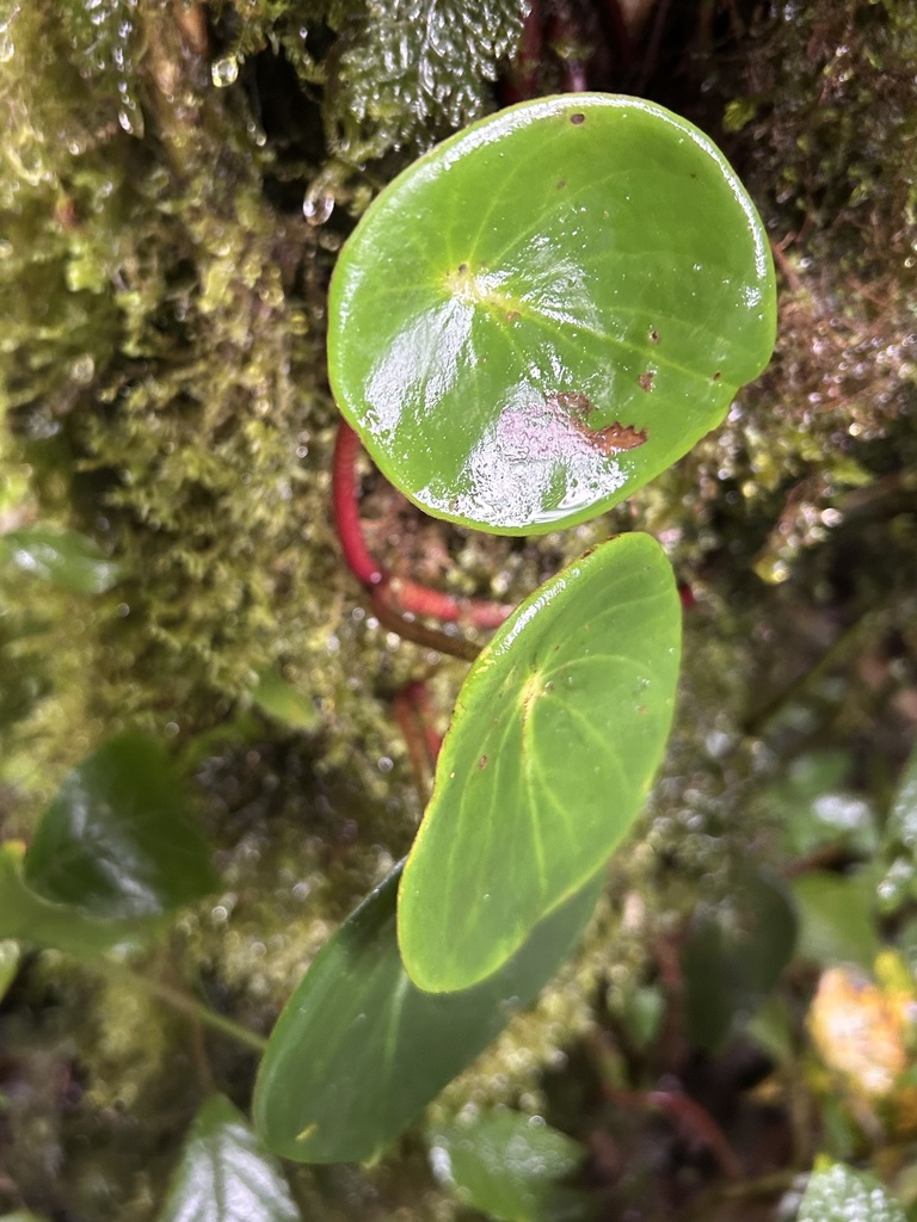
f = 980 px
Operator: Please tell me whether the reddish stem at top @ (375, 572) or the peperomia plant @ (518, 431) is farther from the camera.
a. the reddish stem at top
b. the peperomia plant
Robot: a.
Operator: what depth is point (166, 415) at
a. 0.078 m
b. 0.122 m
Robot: b.
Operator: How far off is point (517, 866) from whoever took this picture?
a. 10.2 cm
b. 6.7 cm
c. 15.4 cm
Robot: a.
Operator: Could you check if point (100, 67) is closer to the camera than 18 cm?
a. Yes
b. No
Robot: a.
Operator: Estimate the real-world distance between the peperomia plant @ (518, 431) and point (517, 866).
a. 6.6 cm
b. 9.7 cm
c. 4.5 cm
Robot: c.
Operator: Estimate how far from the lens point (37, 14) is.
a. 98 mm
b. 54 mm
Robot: a.
